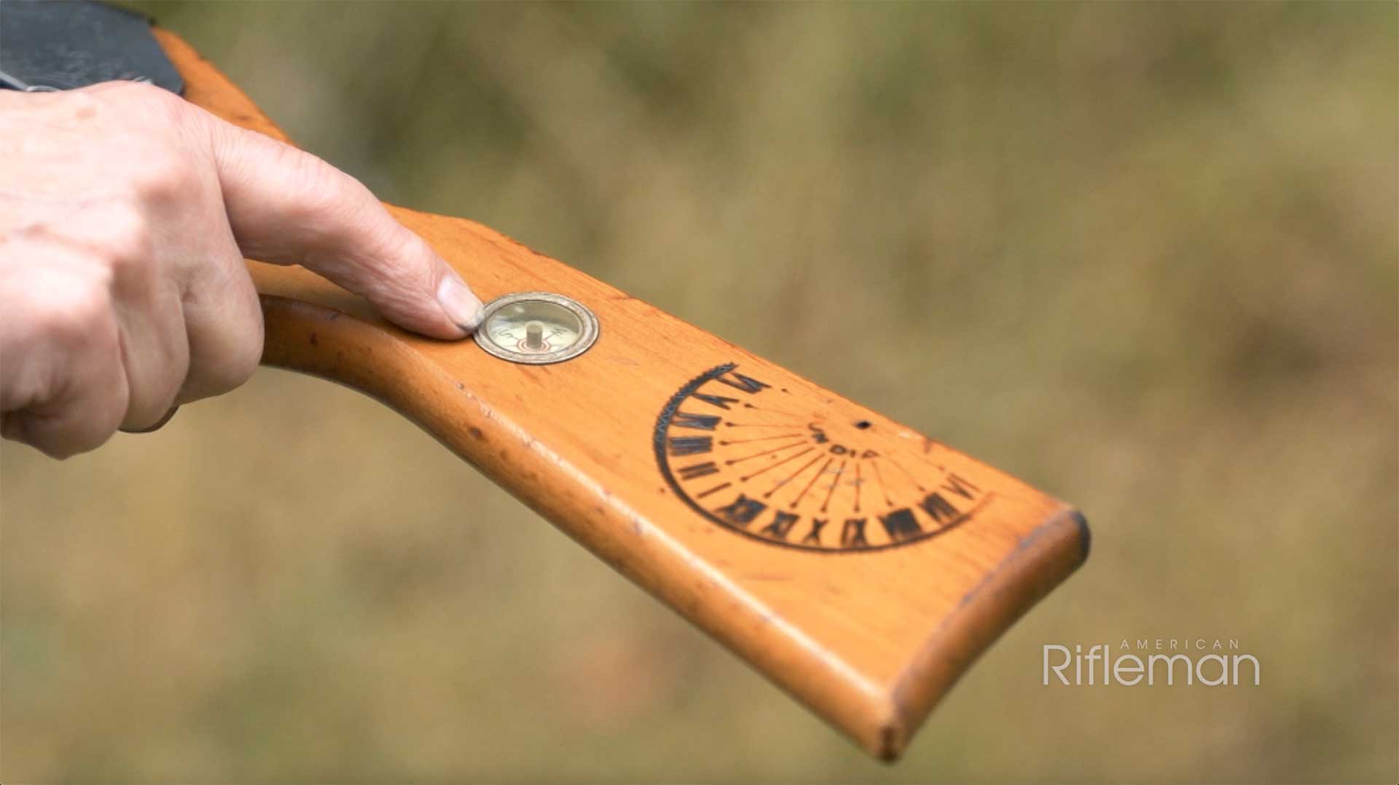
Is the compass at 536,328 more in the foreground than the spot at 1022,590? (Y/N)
N.
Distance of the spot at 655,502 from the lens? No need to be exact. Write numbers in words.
Four hundred ninety millimetres.
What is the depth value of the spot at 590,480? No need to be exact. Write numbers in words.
Four hundred ninety-seven millimetres.
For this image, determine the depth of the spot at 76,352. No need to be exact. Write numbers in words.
Four hundred seventy-five millimetres.
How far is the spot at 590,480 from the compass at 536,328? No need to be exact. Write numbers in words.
Sixty-eight millimetres.
